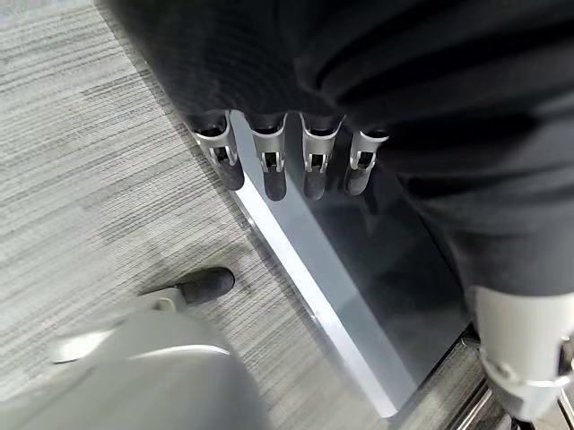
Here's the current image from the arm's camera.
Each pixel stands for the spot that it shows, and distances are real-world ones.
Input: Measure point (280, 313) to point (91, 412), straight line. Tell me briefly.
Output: 51.1 centimetres or so.
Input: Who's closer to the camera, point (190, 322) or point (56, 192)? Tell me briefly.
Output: Looks like point (190, 322).
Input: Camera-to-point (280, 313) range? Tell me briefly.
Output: Close to 58.5 centimetres.
